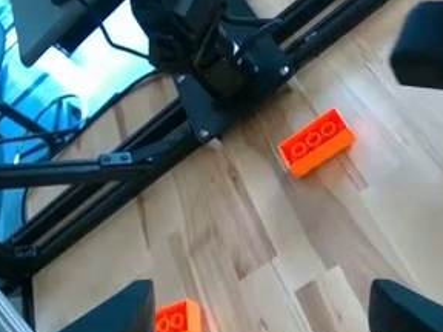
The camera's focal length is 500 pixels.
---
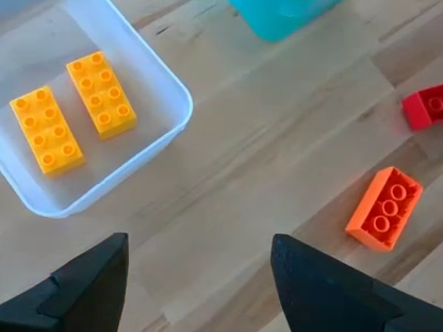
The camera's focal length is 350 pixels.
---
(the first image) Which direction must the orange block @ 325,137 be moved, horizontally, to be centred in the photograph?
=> left
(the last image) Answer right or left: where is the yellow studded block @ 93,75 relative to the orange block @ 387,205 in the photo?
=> left
